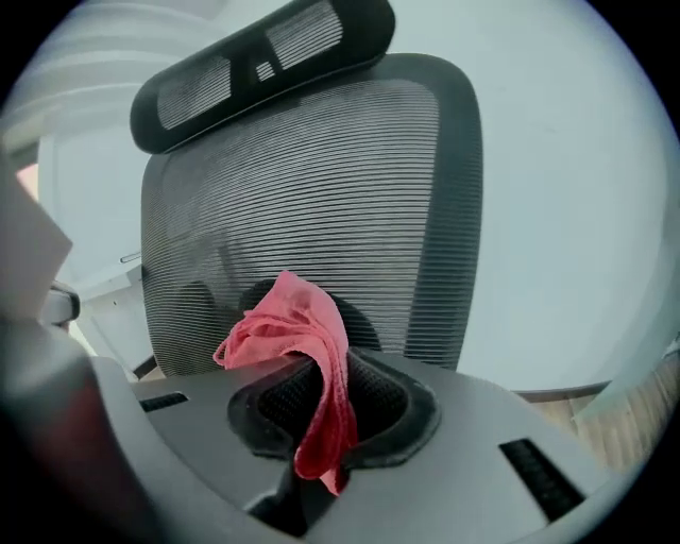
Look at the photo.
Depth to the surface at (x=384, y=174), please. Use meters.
The surface at (x=384, y=174) sits about 0.12 meters away.

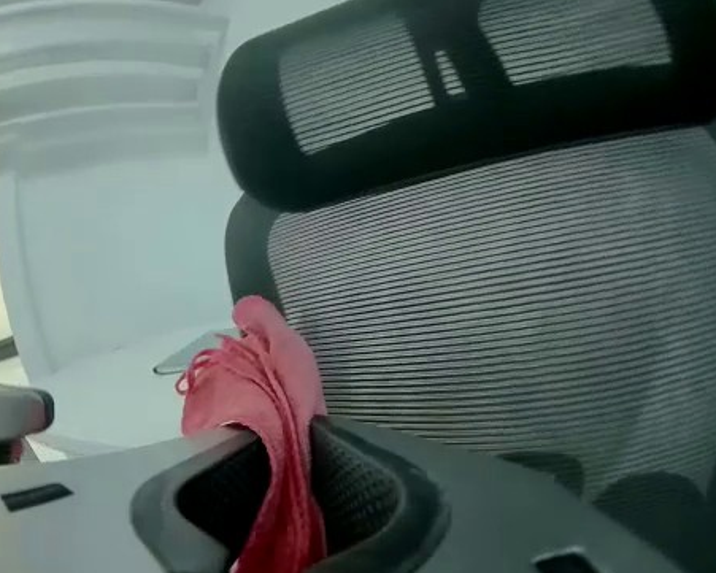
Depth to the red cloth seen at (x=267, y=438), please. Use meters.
The red cloth seen at (x=267, y=438) sits about 0.08 meters away.

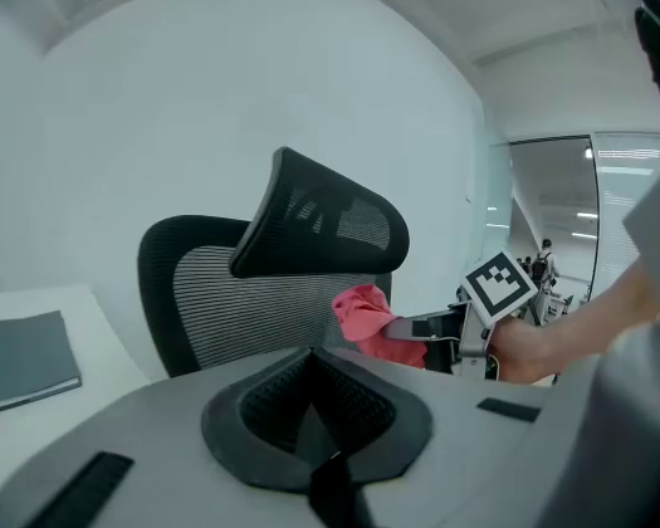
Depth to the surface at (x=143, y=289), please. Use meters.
The surface at (x=143, y=289) sits about 0.14 meters away.

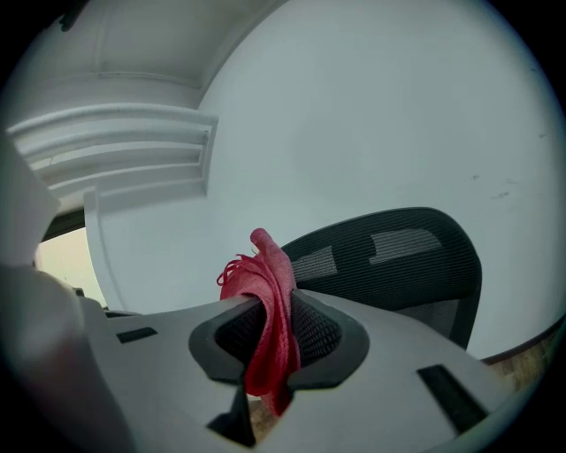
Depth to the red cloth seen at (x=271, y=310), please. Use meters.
The red cloth seen at (x=271, y=310) sits about 0.09 meters away.

